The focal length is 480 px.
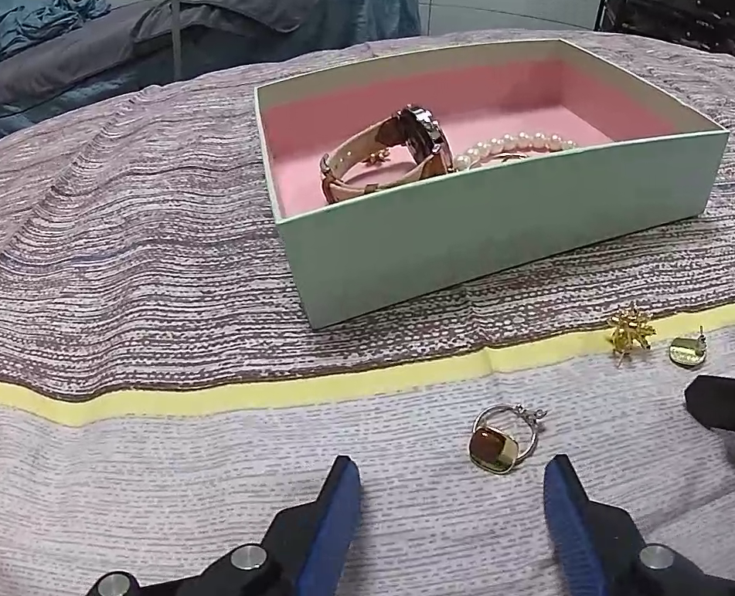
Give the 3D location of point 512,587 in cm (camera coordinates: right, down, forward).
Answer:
(3.3, 7.1, 9.6)

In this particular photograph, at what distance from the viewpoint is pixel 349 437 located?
5.41 inches

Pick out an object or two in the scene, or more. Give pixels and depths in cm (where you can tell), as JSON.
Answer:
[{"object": "wristwatch", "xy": [404, 142]}, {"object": "cloth-covered desk", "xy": [64, 277], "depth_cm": 20.5}, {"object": "mint green box", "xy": [497, 238], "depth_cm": 16.8}, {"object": "gold stud earring", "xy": [686, 350], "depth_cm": 13.8}, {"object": "pearl bracelet", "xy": [516, 145]}, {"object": "gold spiky earring", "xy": [630, 330], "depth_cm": 14.6}]

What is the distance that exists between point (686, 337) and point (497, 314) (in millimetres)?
72

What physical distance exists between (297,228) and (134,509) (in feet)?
0.33

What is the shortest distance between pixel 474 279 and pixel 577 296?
0.04m

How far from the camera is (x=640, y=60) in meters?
0.36

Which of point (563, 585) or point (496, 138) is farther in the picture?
point (496, 138)

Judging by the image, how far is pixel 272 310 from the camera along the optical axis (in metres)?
0.18

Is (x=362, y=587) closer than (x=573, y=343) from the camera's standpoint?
Yes

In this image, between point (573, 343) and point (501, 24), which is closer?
point (573, 343)

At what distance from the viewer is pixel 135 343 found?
0.17m

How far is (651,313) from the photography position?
0.506 feet

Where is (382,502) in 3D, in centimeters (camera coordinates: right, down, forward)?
(0.3, 5.5, 12.0)

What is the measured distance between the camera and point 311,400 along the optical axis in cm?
14.9

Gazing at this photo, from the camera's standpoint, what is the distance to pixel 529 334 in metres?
0.16

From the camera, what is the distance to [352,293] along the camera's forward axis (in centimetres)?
16.6

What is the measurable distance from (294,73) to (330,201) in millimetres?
234
